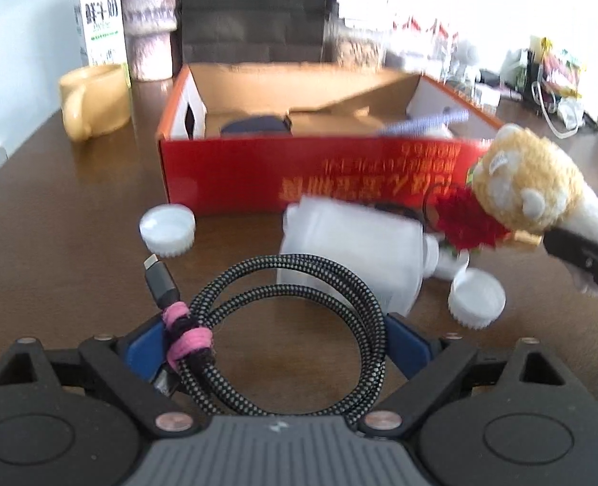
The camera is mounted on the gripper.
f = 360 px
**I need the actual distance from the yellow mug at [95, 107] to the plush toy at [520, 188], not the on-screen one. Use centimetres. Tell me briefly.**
Around 43.7 cm.

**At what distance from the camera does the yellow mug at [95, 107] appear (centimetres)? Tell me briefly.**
I'd estimate 36.1 cm.

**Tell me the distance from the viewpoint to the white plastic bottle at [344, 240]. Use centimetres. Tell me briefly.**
20.2 cm or so.

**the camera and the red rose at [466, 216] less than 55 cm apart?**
Yes

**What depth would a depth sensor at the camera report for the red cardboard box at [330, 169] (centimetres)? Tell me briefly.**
It's about 26.3 cm away.

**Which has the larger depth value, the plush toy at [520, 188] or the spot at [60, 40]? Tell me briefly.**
Farther: the spot at [60, 40]

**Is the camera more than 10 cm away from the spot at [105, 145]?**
Yes

